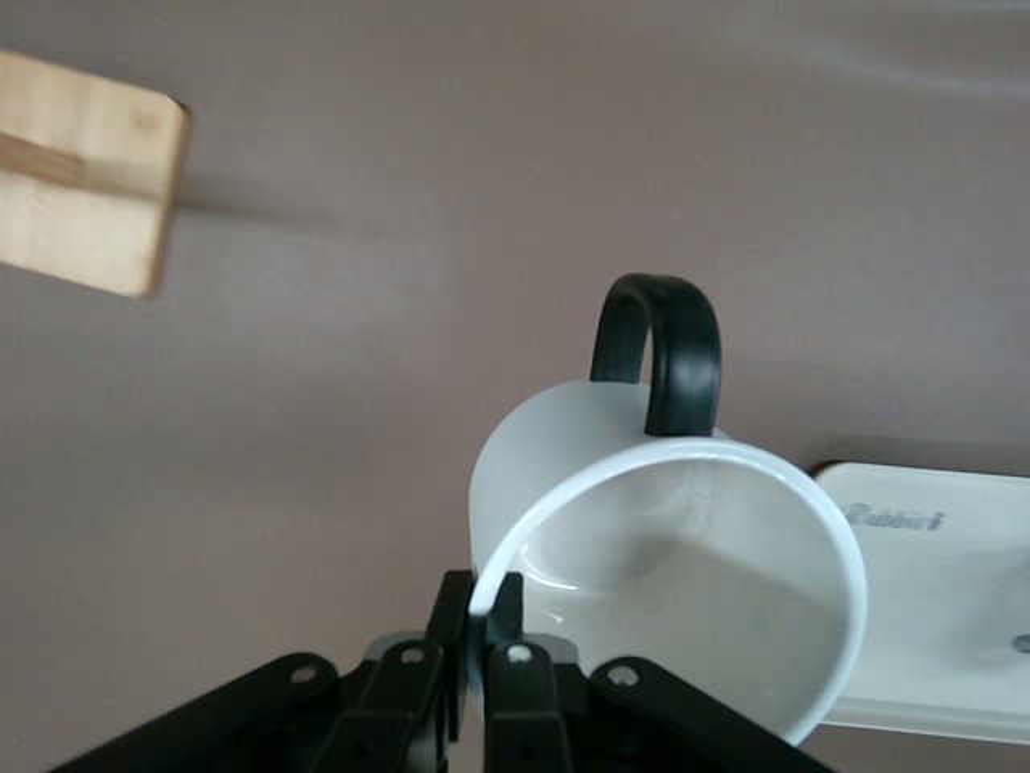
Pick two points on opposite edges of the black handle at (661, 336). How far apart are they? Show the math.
Real size ≈ 3.7 cm
Edges: (647, 434), (670, 276)
Apparent size = √((670 − 647)² + (434 − 276)²) = 160 px
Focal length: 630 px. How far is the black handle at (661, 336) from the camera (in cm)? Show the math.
Distance = focal length × real size / apparent size = 630 × 3.7 / 160 = 14.6 cm
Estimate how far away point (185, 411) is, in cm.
51.7
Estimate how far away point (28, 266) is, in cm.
50.2
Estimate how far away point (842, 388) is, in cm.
49.5
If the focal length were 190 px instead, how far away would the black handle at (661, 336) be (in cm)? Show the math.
Distance = focal length × real size / apparent size = 190 × 3.7 / 160 = 4.4 cm
